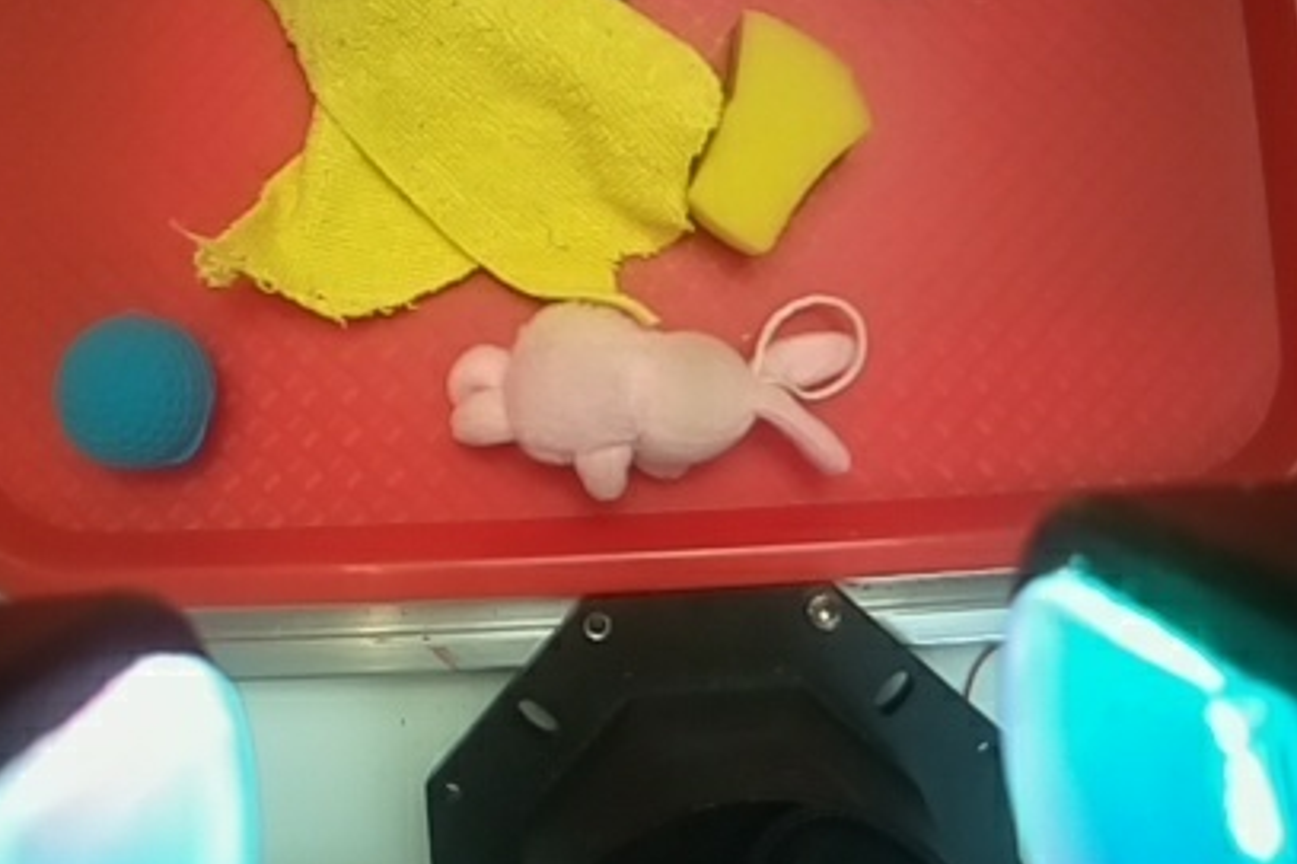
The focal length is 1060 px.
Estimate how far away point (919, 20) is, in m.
0.297
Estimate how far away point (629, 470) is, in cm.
28.6
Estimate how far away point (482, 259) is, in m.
0.286
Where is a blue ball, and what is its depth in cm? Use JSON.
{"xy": [135, 390], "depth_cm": 26.1}
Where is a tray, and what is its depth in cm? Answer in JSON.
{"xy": [1107, 237], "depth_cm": 29.2}
